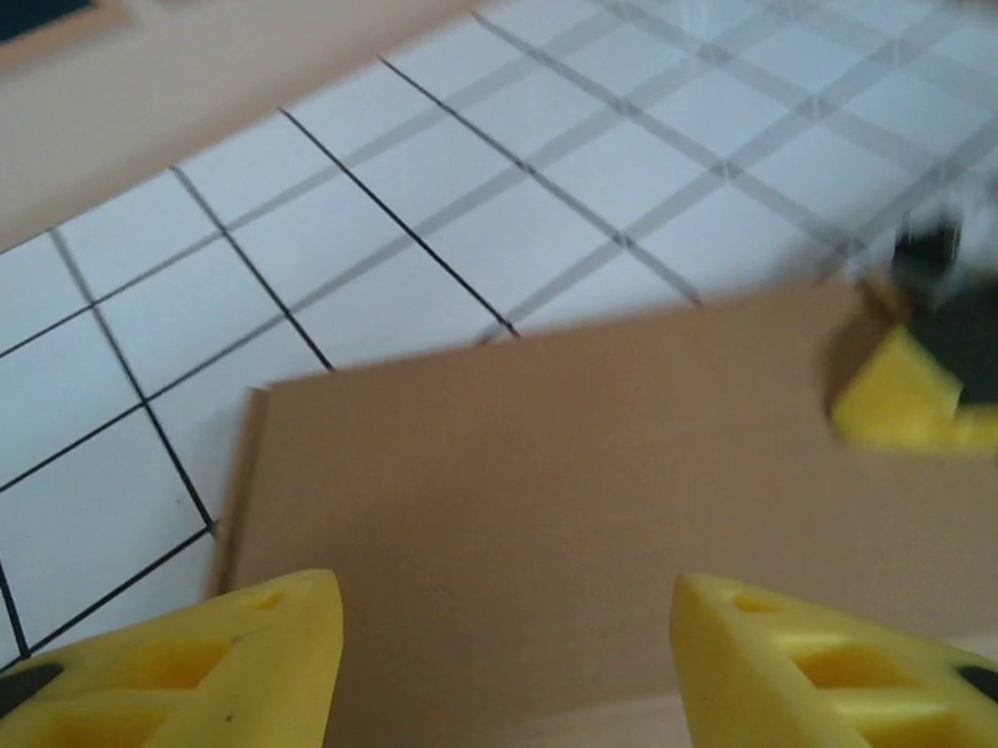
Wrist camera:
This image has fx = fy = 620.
<question>Sideways, where's the box at (545, 469) compared to the fingertips in centimeters? Leave out the unit. Positive means right.</question>
<answer>1.7</answer>
<question>From the fingertips, how far forward (along the gripper axis) is the box at (545, 469) in centimeters? Leave out the unit.</question>
<answer>13.7</answer>
